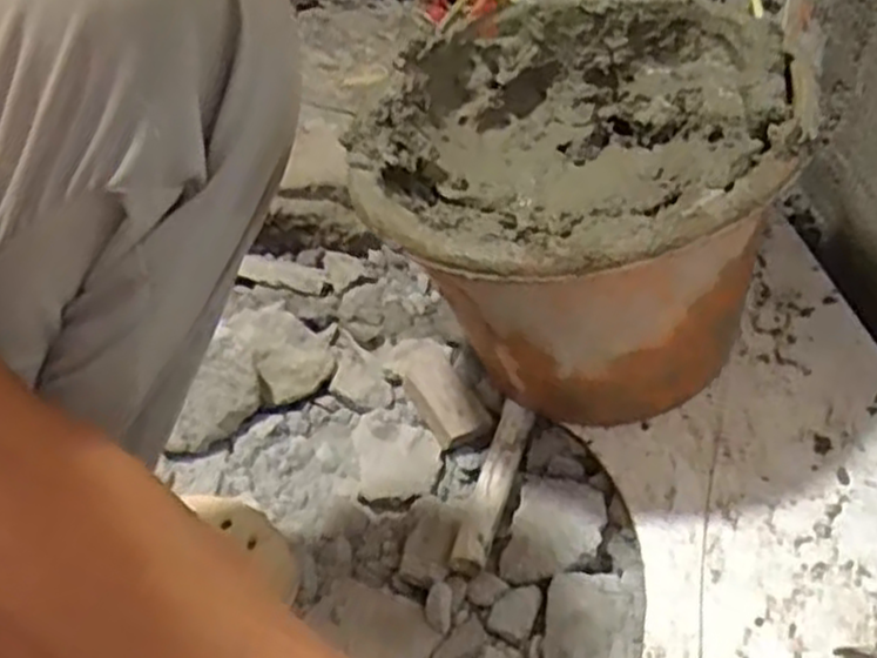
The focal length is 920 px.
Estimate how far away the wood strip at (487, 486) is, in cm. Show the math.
Edges: (520, 406), (462, 572)
Real size: about 11.6 cm
Size in the image = sqrt((520 - 462)^2 + (572 - 406)^2) = 176 px
Distance from the camera = focal length * real size / size in the image = 920 * 11.6 / 176 = 60.6 cm
